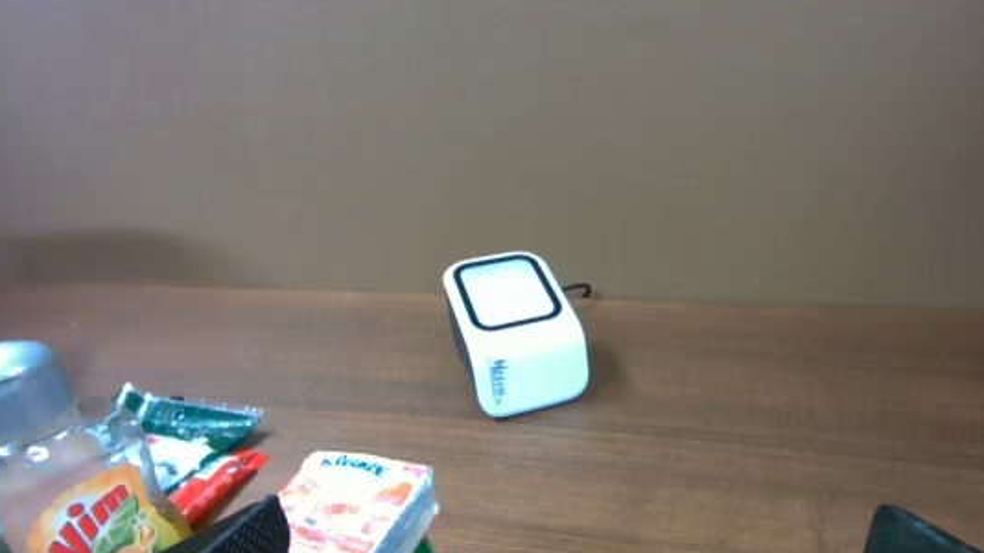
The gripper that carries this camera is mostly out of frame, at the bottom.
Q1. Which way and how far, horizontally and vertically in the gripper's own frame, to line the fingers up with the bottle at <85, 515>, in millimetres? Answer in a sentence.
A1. Go 194 mm left and 98 mm down.

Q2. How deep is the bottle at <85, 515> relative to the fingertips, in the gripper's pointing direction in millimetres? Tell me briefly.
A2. Estimated 106 mm.

